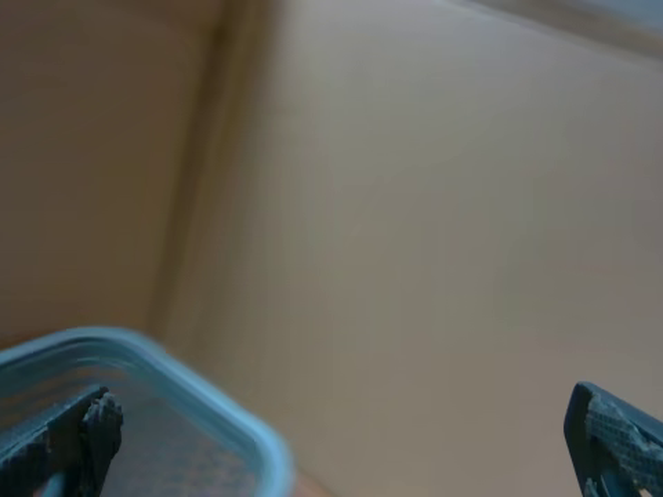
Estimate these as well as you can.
distance camera the surface at x=373, y=228
Tell me briefly. Estimated at 639 mm.
distance camera the surface at x=287, y=135
Tell me briefly. Estimated at 687 mm.
distance camera the surface at x=224, y=409
Tell me briefly. Estimated at 473 mm.
distance camera the surface at x=192, y=265
Tell me briefly. Estimated at 789 mm.
distance camera the surface at x=232, y=414
Tell me briefly. Estimated at 471 mm.
distance camera the surface at x=160, y=377
Tell me briefly. Estimated at 497 mm.
distance from camera to the surface at x=3, y=322? Tell me briefly. About 564 mm from the camera.
How far would I have to move to get from the surface at x=373, y=228 to the surface at x=224, y=409 in a straight line? Tell me briefly. Approximately 311 mm.
